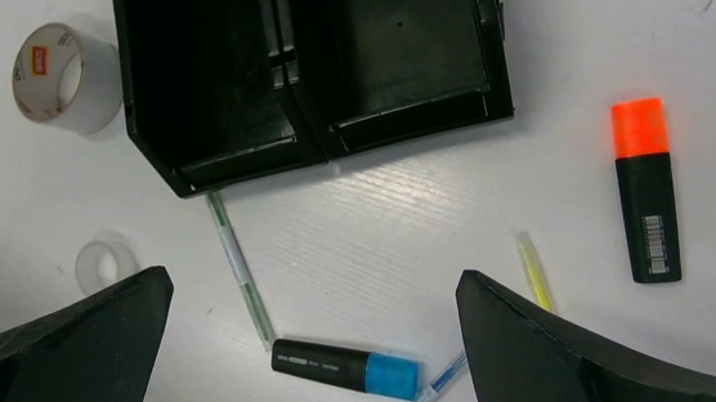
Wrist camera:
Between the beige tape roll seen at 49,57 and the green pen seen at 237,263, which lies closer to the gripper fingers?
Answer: the green pen
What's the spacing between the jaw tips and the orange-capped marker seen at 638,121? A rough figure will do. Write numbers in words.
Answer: twenty-four centimetres
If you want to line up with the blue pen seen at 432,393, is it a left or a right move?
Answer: right
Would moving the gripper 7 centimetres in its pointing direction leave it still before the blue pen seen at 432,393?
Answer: no
